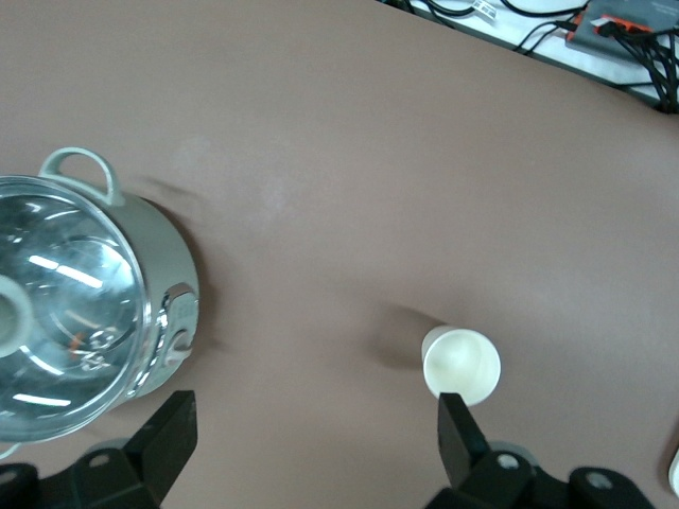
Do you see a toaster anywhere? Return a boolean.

false

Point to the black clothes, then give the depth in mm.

black clothes not visible

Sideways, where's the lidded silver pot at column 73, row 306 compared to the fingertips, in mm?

290 millimeters left

